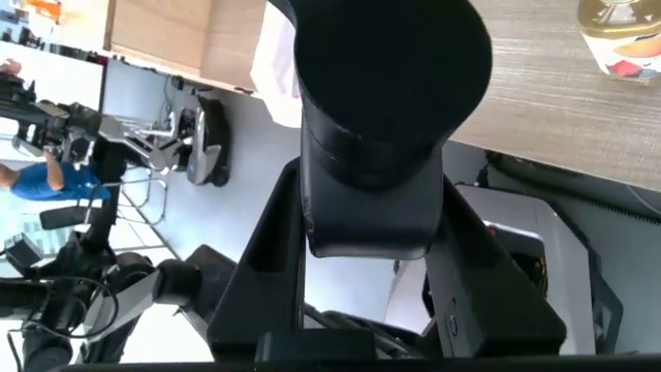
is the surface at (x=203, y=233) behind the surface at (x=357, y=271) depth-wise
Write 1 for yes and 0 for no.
1
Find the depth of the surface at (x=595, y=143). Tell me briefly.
Roughly 36.4 centimetres from the viewpoint.
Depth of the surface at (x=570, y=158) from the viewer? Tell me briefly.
37.8 centimetres, roughly.
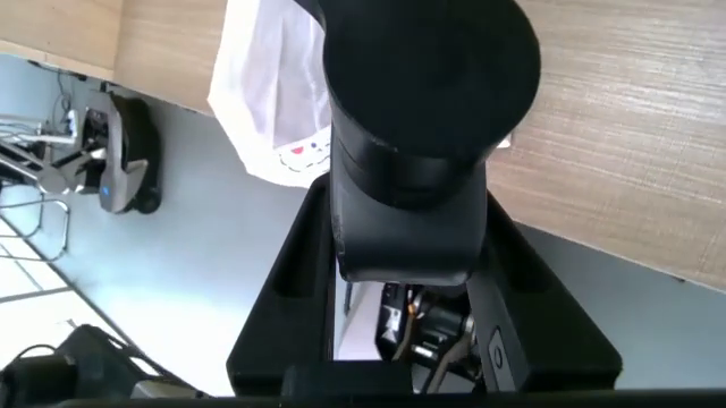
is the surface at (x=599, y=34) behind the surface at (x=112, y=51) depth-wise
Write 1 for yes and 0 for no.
0
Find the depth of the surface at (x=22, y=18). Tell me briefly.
Roughly 62.3 centimetres from the viewpoint.
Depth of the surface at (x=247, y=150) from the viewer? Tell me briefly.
44.2 centimetres, roughly.
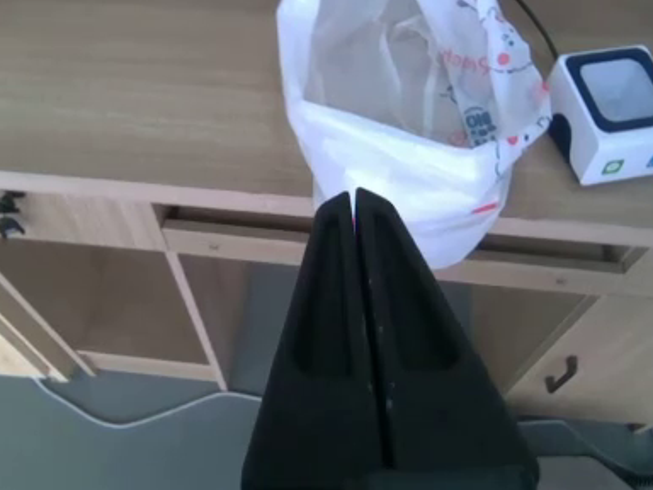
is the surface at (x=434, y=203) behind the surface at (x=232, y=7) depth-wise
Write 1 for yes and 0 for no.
0
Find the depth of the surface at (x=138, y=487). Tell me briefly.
Roughly 91.6 centimetres from the viewpoint.
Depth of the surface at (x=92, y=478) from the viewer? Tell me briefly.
91.8 centimetres, roughly.
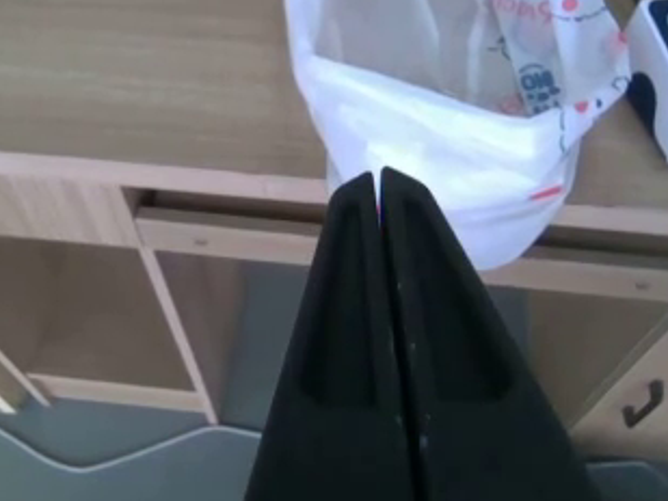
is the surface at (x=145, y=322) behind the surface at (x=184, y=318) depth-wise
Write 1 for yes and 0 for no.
1
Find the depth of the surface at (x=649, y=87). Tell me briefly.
Roughly 47.8 centimetres from the viewpoint.
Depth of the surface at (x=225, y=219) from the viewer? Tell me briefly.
54.1 centimetres, roughly.
